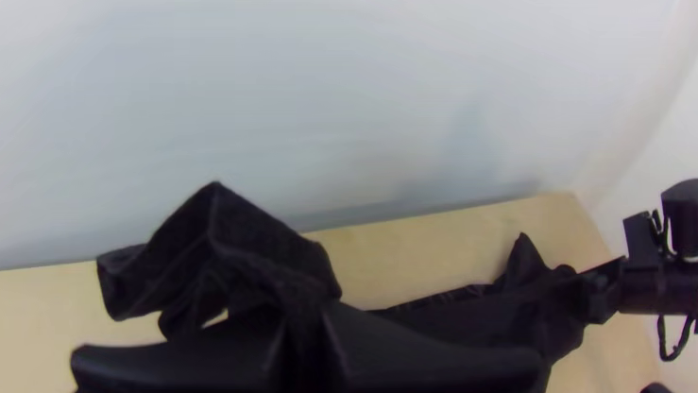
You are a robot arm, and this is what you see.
How far does point (x=557, y=240) lie from the point of view of this shot?
a. 11.9 cm b. 31.3 cm c. 19.3 cm d. 50.8 cm
d. 50.8 cm

In terms of depth, which comes first from the camera: point (x=314, y=27) or point (x=472, y=140)?
a. point (x=472, y=140) b. point (x=314, y=27)
b. point (x=314, y=27)

What's the length of the vector from point (x=472, y=140) to point (x=65, y=333)?
a. 58.9 cm b. 110.7 cm c. 208.0 cm d. 390.8 cm
a. 58.9 cm

